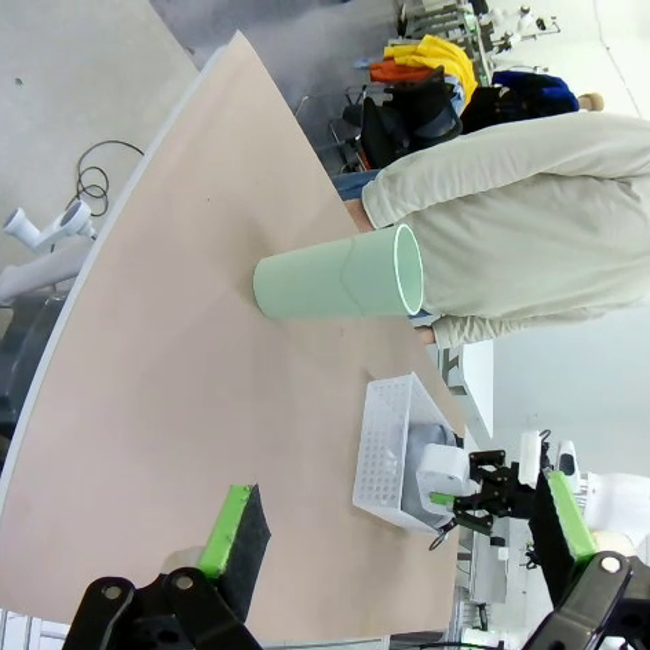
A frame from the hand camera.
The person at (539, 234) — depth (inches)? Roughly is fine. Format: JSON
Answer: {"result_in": 33}
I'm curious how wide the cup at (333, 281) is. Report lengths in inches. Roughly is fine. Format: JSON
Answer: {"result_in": 3}
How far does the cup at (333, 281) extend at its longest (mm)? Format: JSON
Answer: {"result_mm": 174}
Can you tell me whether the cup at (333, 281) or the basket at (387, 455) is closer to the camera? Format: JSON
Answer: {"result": "cup"}
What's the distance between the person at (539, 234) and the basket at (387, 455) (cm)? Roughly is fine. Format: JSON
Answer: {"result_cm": 47}
